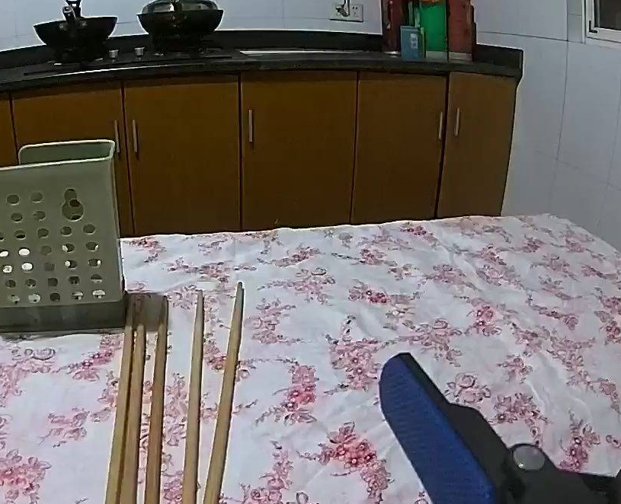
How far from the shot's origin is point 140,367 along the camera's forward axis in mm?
315

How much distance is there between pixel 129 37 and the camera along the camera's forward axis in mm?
1740

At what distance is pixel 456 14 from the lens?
6.202ft

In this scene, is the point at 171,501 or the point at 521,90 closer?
the point at 171,501

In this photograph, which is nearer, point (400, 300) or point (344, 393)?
point (344, 393)

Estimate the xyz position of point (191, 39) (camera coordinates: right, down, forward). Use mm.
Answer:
(-408, -786, 1563)

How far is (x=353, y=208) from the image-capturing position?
5.862 feet

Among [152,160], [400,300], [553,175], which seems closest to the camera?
[400,300]

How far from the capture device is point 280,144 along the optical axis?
159.0 centimetres

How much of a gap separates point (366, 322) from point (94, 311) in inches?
9.05

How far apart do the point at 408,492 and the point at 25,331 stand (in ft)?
1.046

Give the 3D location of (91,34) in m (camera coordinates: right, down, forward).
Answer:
(-0.740, -0.779, 1.392)

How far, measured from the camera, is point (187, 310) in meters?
0.397

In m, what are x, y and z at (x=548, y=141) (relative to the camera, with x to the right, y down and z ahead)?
(0.986, -0.412, 1.679)

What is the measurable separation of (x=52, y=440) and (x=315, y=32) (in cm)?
208.8

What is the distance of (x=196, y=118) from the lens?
4.797 feet

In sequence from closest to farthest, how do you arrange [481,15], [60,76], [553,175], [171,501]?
[171,501], [60,76], [553,175], [481,15]

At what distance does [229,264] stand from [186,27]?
4.447 feet

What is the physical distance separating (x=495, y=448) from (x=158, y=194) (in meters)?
1.569

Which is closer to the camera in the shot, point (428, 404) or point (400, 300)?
point (428, 404)

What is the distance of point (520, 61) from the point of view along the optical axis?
172.8cm

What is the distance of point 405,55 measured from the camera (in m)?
1.812

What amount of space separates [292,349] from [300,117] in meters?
1.320
